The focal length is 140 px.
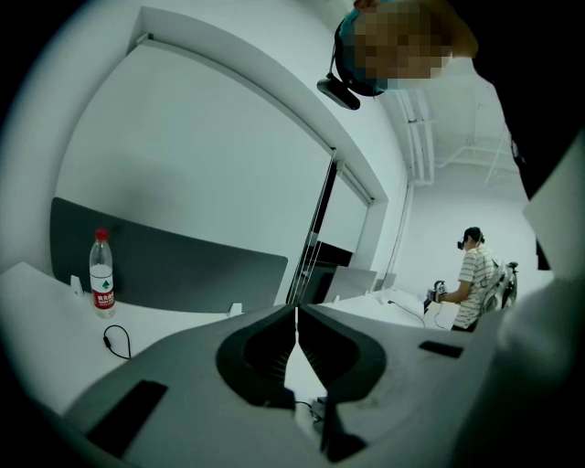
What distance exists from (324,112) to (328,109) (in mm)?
35

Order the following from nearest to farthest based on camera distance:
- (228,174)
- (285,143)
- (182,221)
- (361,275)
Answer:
(182,221)
(228,174)
(285,143)
(361,275)

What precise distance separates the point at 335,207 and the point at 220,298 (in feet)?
3.051

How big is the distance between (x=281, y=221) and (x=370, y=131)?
1.003 metres

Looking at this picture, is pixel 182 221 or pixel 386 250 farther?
pixel 386 250

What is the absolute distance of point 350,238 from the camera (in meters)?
1.254

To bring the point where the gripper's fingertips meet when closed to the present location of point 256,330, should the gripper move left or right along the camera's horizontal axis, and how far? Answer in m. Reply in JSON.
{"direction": "left", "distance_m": 0.028}

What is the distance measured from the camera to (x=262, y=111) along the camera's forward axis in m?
0.502

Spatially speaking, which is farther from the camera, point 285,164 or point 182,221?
point 285,164

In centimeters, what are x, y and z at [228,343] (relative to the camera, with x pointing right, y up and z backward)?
(-3.0, -5.1, -5.0)

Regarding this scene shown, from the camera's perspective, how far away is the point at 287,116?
580 millimetres

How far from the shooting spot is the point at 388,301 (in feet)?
3.299

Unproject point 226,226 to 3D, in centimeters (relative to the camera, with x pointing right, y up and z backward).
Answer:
(-27.3, 3.1, -52.9)

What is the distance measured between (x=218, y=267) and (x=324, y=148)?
85.9 cm

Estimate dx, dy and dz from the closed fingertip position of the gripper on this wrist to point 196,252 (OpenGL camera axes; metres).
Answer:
(-0.266, 0.002, -0.214)

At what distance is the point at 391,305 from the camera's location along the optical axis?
3.160ft

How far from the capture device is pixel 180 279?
12.06 inches

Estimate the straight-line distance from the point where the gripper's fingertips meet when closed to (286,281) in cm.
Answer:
72.2

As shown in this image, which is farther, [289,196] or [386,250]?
[386,250]

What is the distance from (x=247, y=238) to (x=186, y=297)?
33.7cm

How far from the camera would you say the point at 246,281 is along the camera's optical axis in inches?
16.96

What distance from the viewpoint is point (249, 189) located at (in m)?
0.559

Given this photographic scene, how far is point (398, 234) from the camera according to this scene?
6.321 ft

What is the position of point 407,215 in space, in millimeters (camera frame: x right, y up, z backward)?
(1899, 308, -1900)

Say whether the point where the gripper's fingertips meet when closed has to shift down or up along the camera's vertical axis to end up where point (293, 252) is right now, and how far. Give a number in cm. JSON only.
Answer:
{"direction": "down", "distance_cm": 5.6}

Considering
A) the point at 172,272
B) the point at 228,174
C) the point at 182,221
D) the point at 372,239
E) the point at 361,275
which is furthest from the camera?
the point at 372,239

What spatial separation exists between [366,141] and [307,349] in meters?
1.176
